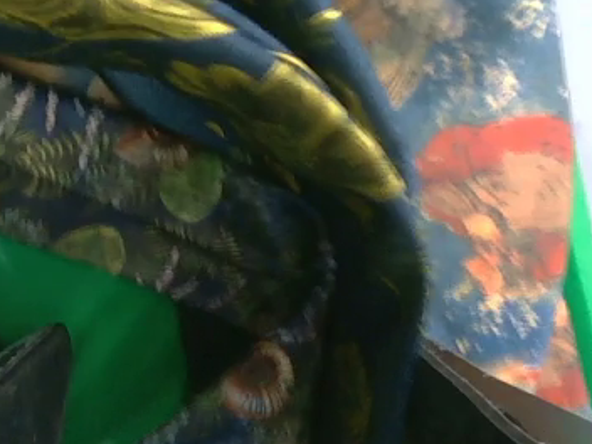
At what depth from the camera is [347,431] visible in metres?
0.138

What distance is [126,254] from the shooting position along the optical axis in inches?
5.82

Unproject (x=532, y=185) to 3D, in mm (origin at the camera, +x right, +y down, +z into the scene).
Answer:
(57, -9, 167)

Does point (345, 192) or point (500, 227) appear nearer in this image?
point (345, 192)

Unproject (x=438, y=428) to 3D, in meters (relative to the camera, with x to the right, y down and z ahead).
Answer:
(0.024, 0.035, 0.112)

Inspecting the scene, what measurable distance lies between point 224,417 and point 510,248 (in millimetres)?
90

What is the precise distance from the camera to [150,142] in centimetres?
14.1

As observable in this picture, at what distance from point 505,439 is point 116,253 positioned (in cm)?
9.3

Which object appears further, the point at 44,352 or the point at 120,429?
the point at 120,429

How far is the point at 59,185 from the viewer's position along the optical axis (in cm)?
13.4

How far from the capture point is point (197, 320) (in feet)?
0.545

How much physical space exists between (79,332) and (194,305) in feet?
0.095

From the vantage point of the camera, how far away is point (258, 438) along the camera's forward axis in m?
0.139

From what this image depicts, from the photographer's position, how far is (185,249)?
154 millimetres

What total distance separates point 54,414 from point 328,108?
0.083 meters

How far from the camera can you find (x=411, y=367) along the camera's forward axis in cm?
12.6

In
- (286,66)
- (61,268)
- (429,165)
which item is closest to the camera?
(286,66)

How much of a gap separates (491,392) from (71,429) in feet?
0.326

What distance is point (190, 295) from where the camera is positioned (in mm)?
160

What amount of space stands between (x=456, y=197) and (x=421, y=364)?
62 millimetres

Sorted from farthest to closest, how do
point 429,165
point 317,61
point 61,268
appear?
point 429,165 → point 61,268 → point 317,61

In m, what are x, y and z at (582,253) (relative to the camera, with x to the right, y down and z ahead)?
(0.079, 0.009, 0.190)

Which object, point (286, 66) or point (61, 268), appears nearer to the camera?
point (286, 66)
